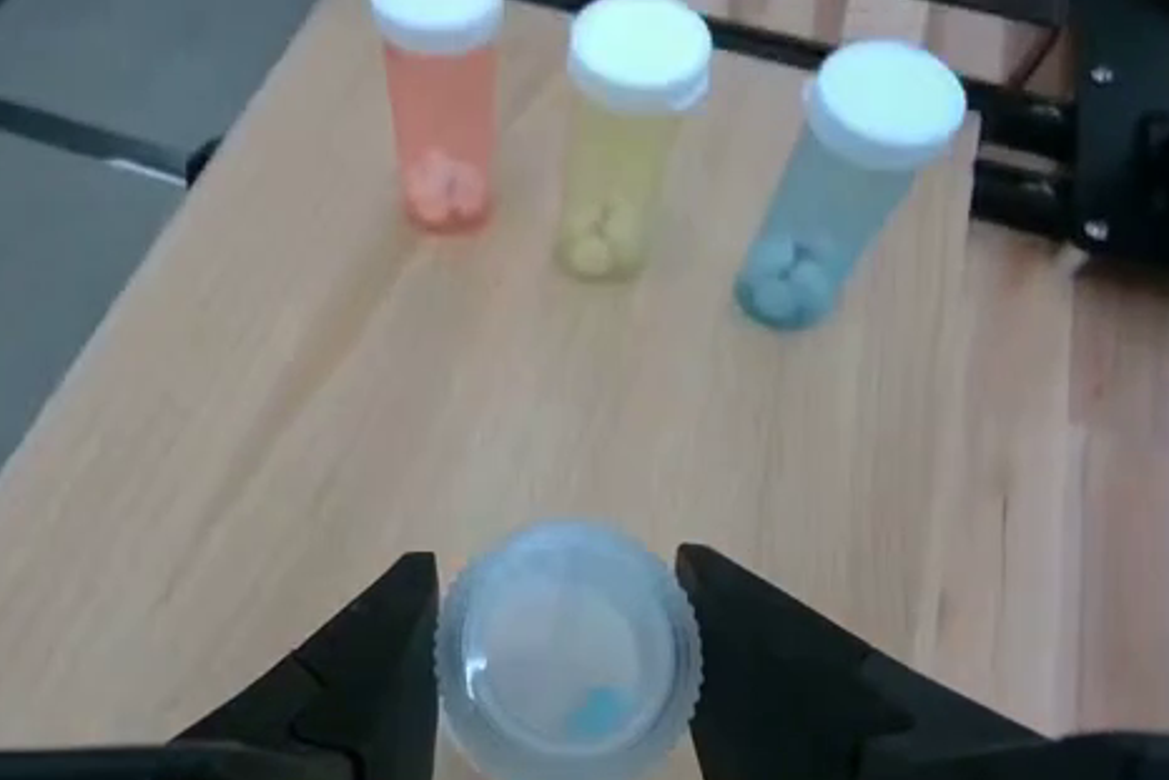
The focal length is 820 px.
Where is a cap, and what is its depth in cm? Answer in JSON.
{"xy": [570, 640], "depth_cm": 9.3}
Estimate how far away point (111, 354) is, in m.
0.19
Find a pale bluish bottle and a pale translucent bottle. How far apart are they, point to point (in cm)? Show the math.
Pale bluish bottle: at (881, 99), depth ≈ 14.2 cm
Pale translucent bottle: at (643, 38), depth ≈ 14.8 cm
Difference in the image plane ≈ 4.3 cm
Depth difference = 14.8 - 14.2 = 0.6 cm
Total distance = √(difference in the image plane² + depth difference²) = √(4.3² + 0.6²) = 4.3 cm
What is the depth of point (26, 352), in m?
1.20
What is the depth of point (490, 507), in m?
0.17
